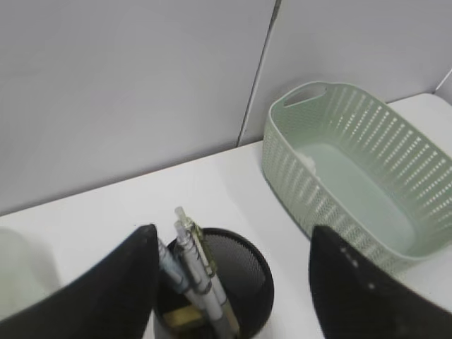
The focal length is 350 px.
The holder at <247, 271>: offset from the fingertips, in the hand frame? Answer: right: 1.3 cm; down: 10.3 cm; forward: 12.1 cm
To aim straight at the pens at <205, 283>, how far up or down in the gripper's own frame should the gripper travel? Answer: down: 9.9 cm
How far do I shift left or right to line up with the yellowish eraser at <182, 320>? Answer: left: 3.6 cm
If you want to line up with the pens at <205, 283>, is it a left or a right move? Answer: left
How far above or below the gripper's pointing line is the yellowish eraser at <182, 320> in the wrist camera image? Answer: down: 13.2 cm
